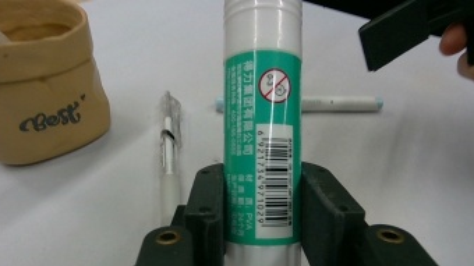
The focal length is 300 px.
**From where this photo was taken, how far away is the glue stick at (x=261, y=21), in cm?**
8.0 cm

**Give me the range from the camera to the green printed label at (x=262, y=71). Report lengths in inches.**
3.1 in

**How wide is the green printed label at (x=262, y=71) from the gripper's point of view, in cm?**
2.1 cm

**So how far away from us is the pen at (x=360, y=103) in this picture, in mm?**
263 mm

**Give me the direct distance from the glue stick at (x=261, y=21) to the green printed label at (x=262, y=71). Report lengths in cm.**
1.3 cm

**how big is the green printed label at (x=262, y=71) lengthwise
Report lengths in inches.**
2.0 in

